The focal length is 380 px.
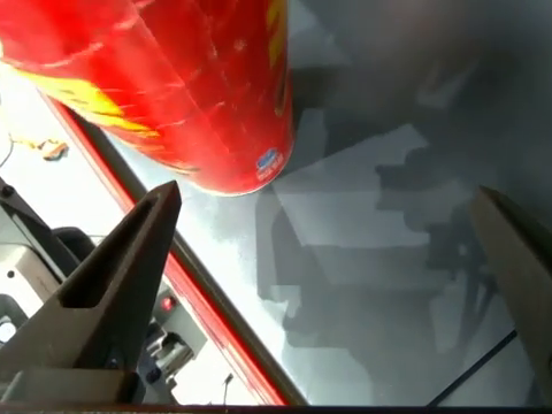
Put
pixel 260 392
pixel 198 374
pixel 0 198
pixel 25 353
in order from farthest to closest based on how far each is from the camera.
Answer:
pixel 198 374, pixel 0 198, pixel 260 392, pixel 25 353

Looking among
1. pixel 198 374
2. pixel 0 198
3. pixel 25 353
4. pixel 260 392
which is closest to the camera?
pixel 25 353

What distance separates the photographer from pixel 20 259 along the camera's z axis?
0.32 meters

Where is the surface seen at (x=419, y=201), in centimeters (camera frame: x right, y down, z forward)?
(8.2, -0.3, 21.0)

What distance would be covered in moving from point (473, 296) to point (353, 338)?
7.2 cm

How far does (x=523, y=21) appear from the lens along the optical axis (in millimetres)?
211

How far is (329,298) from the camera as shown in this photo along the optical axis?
0.672 ft

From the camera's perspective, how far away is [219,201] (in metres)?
0.21

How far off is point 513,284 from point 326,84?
0.16m

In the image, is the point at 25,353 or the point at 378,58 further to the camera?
the point at 378,58

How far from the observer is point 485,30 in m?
0.21

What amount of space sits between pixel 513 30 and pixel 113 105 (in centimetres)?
22.9

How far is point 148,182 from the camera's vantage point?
210 millimetres

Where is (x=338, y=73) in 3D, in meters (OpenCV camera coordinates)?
(0.036, -0.079, 0.217)

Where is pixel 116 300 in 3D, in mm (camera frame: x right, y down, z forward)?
(-33, 19, 79)

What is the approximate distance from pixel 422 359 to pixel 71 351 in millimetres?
186

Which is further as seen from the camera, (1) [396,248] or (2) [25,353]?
(1) [396,248]

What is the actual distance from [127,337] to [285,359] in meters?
0.13

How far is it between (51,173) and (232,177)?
128.2 cm

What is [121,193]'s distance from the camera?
208 millimetres

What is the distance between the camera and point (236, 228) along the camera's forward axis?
8.31 inches

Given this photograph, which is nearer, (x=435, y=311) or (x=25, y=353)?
(x=25, y=353)

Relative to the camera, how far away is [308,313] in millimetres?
204
